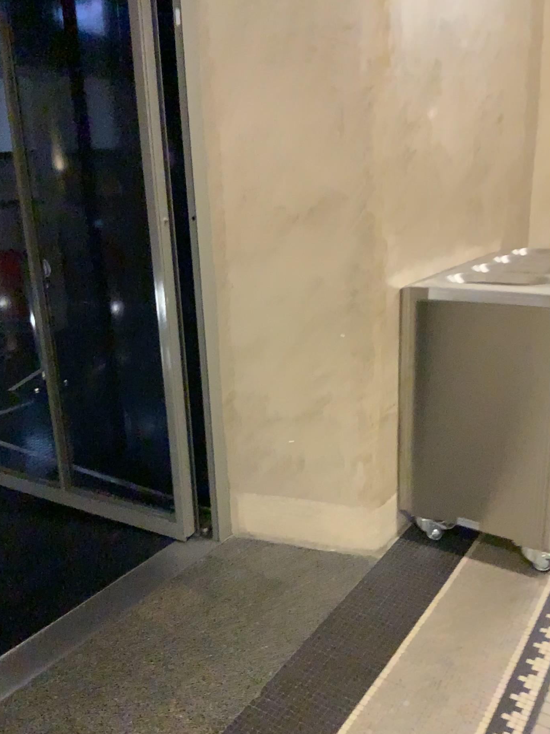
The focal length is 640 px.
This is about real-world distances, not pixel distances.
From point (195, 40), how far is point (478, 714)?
218 centimetres

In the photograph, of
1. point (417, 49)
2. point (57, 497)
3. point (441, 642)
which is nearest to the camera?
point (441, 642)

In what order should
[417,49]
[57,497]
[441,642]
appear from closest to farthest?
[441,642]
[417,49]
[57,497]

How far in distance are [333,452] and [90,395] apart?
3.69 ft

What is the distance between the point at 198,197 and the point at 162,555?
1346mm

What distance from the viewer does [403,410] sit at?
7.60ft

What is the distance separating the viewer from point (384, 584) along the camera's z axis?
223cm

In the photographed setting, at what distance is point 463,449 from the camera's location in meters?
2.30

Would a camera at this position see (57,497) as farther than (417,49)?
Yes

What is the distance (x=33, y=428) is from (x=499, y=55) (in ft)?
9.46

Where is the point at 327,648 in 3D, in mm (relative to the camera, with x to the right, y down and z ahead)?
(160, 851, 1941)

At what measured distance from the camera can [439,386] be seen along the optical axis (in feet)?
7.51

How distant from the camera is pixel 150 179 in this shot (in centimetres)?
220

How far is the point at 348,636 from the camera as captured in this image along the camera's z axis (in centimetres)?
199

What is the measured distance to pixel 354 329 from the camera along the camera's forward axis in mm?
2213

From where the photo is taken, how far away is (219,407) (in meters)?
2.46

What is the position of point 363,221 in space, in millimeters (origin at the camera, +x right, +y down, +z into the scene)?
(291, -477, 2092)

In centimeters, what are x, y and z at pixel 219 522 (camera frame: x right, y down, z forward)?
(-23, 63, 262)

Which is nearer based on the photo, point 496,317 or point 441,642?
point 441,642

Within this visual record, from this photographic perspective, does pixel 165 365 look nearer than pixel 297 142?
No

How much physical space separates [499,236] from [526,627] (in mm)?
1858

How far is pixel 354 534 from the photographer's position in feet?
8.01

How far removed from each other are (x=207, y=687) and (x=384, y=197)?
1580 mm
